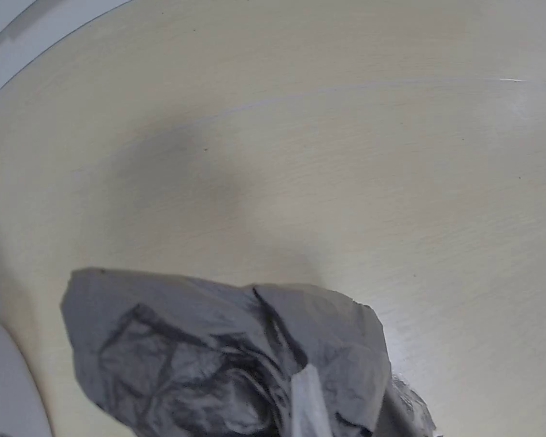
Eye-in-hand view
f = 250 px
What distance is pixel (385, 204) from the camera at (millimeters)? 165
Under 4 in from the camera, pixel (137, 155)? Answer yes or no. no
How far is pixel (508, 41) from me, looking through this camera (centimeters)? 19.8
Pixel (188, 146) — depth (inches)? 7.8
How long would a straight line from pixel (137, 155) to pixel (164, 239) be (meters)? 0.077
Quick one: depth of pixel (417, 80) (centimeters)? 19.0
